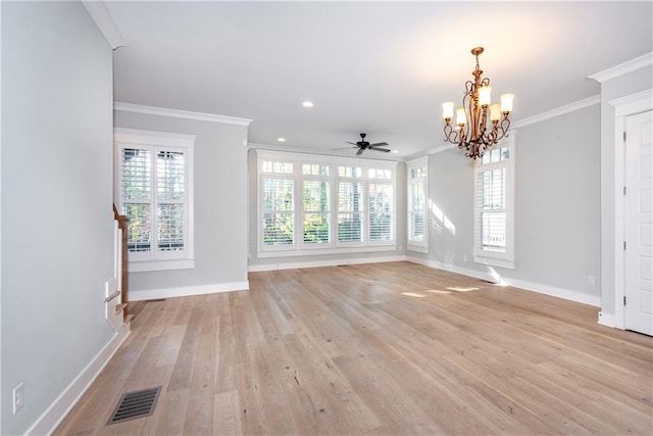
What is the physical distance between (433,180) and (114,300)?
21.7 ft

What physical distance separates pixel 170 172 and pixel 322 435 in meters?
4.15

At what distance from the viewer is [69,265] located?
1.92 m

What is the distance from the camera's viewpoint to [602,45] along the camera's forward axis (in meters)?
2.65

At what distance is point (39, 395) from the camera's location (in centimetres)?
157

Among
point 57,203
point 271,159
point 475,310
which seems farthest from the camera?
point 271,159

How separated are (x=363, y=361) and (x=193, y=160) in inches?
151

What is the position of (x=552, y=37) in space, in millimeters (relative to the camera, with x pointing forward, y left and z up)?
(2510, -2012, 1608)

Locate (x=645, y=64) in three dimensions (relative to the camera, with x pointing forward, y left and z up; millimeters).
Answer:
(2906, -3287, 1578)

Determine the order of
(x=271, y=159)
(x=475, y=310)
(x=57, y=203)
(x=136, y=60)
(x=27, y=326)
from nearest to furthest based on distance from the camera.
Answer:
(x=27, y=326) → (x=57, y=203) → (x=136, y=60) → (x=475, y=310) → (x=271, y=159)

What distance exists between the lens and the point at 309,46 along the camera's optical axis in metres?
2.68

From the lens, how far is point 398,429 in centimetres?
164

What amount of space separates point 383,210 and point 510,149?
3.47 metres

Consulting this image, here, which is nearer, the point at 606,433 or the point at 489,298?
the point at 606,433

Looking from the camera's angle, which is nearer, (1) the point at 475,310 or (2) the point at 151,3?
(2) the point at 151,3

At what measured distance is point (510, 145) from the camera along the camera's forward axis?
5055 millimetres

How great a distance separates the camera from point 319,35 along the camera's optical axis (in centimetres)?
250

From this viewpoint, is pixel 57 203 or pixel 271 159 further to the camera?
pixel 271 159

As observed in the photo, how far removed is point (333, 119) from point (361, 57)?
1.92 metres

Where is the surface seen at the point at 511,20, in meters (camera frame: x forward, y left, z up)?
(2.30, -1.51, 1.61)

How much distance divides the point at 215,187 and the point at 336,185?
3.39 meters

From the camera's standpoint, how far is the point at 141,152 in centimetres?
420

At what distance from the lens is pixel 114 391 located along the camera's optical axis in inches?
80.0
